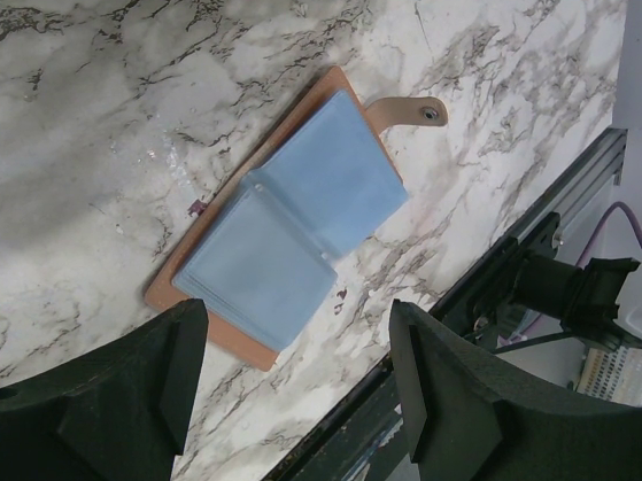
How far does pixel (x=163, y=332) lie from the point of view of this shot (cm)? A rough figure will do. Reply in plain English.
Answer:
Pixel (x=163, y=332) lies at roughly 11 cm from the camera.
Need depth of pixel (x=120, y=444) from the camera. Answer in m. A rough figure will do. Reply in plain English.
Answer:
Seen from the camera, pixel (x=120, y=444) lies at a depth of 0.09 m.
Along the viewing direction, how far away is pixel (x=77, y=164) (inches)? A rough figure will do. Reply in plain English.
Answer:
Pixel (x=77, y=164) lies at roughly 7 in from the camera.
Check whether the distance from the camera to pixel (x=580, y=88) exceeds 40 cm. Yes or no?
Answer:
Yes.
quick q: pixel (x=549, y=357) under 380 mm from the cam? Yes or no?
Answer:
No.
